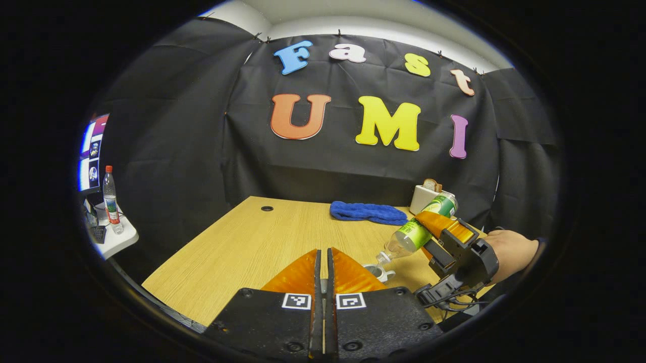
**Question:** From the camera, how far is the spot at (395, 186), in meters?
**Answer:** Close to 0.751 meters.

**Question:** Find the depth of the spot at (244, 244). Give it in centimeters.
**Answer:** Looks like 37.0 centimeters.

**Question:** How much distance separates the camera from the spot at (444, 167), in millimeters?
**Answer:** Somewhere near 700 millimeters.

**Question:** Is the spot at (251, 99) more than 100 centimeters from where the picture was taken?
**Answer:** Nope.

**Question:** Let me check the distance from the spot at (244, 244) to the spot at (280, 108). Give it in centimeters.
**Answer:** 72.1 centimeters or so.

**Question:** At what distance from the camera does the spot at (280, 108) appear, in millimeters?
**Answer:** The depth is 723 millimeters.

